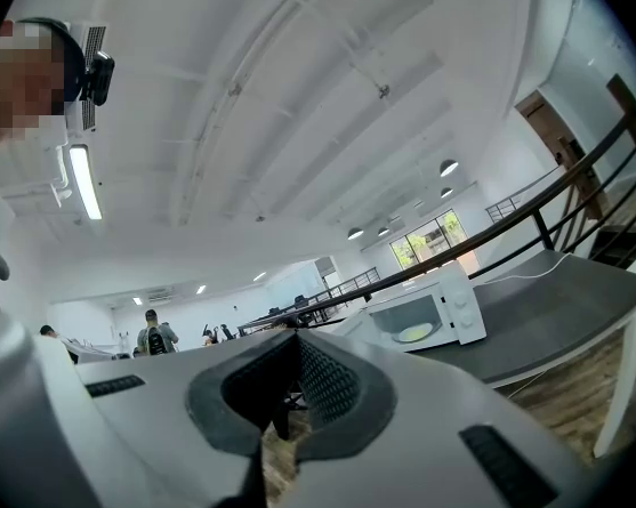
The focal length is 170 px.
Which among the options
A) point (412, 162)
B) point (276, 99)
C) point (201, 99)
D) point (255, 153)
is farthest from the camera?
point (412, 162)

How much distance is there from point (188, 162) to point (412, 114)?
4.817 m

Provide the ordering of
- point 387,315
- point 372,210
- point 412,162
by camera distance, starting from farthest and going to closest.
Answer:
1. point 372,210
2. point 412,162
3. point 387,315

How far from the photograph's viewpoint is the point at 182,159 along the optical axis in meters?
1.954

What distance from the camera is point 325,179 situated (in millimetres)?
4454

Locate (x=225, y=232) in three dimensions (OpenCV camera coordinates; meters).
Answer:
(-2.303, -0.537, 3.912)

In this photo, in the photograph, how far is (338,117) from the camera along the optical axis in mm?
2773

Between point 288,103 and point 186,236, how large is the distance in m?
3.429

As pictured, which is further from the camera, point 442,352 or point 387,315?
point 387,315

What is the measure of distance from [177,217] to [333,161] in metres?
3.799

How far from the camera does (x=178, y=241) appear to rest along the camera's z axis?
3.112 m

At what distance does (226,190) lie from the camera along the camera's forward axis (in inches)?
128.81

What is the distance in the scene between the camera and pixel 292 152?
3188 millimetres

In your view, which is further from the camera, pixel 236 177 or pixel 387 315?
pixel 236 177

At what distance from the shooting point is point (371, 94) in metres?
2.468

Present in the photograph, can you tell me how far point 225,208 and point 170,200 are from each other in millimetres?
1379

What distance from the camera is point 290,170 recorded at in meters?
3.668

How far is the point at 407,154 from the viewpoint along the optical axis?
4.465m

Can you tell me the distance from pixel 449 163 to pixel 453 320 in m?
4.575

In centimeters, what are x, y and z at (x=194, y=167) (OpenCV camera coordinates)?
(-189.8, -135.8, 210.3)

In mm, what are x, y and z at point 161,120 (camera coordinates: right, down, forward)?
(-1960, -1720, 1316)

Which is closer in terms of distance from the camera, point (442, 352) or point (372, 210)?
point (442, 352)

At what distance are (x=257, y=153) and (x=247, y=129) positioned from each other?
570 millimetres
